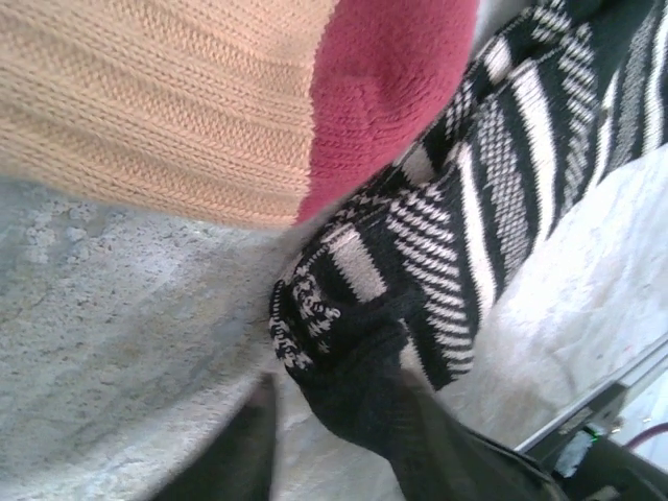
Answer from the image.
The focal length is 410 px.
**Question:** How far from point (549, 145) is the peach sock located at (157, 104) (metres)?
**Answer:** approximately 0.127 metres

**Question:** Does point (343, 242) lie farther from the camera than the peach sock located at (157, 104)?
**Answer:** yes

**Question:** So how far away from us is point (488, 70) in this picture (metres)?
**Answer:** approximately 0.119 metres

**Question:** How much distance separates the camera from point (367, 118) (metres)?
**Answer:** approximately 0.074 metres

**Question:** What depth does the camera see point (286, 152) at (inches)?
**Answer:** approximately 2.9 inches

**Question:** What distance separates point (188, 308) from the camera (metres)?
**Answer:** approximately 0.092 metres

